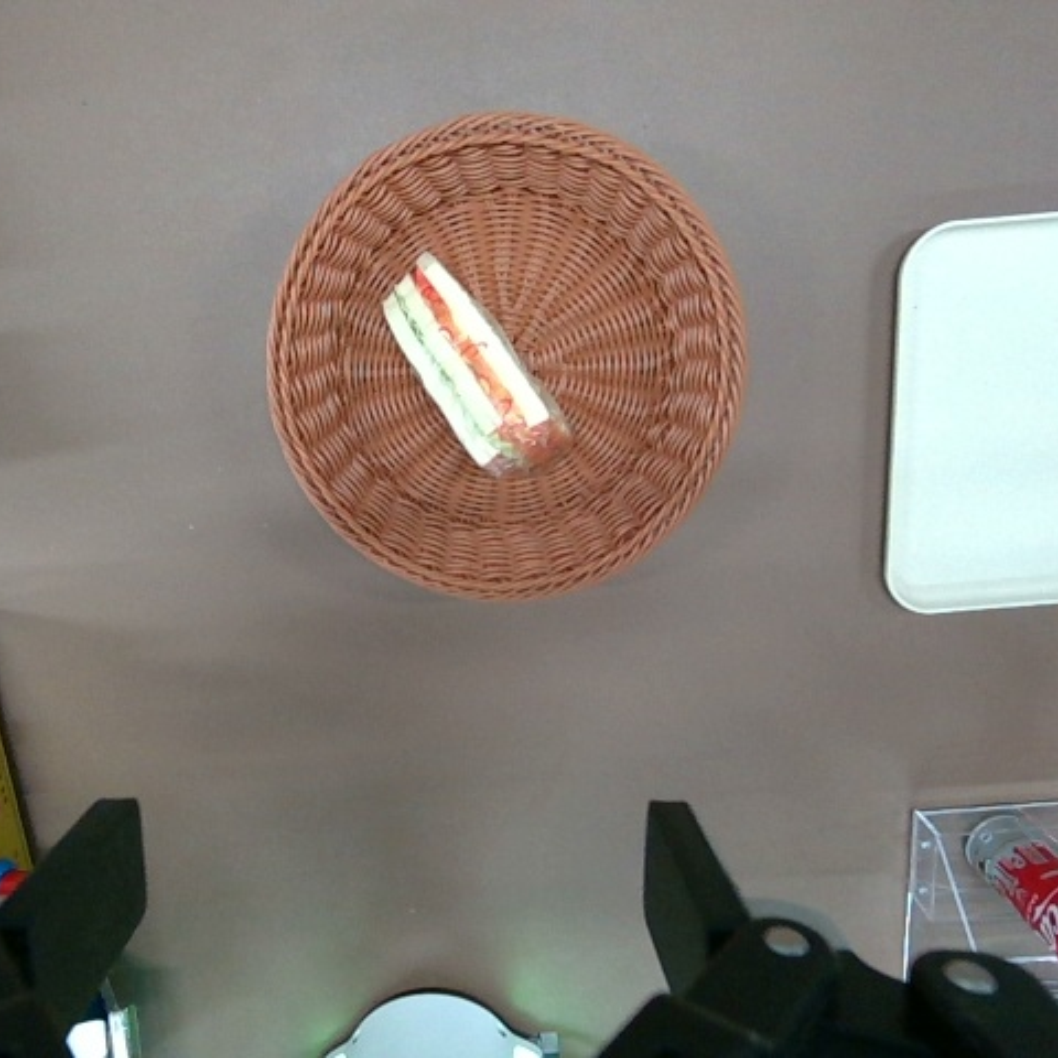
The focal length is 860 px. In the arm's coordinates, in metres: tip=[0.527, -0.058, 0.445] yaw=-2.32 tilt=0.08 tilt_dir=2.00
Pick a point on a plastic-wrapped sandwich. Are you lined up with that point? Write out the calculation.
Plastic-wrapped sandwich: pixel (510, 424)
Spot straight below the gripper: (461, 466)
Offset right in the image ≈ 0.030 m
Offset up in the image ≈ 0.041 m
Image right, in the arm's axes = (cos(yaw), sin(yaw)) = (cos(-2.32), sin(-2.32)) = (-0.681, -0.732)
Image up, in the arm's axes = (-sin(yaw), cos(yaw)) = (0.732, -0.681)
Move = offset right × image right + offset up × image up = 0.030 × (-0.681, -0.732) + 0.041 × (0.732, -0.681) = (0.010, -0.050) m
Target = tip + move = (0.527, -0.058) + (0.010, -0.050) = (0.537, -0.108) m
Length of the move = √(0.010² + (-0.050)²) = 0.051 m
Lined up (within 0.02 m)? 0.051 ≥ 0.02, so no
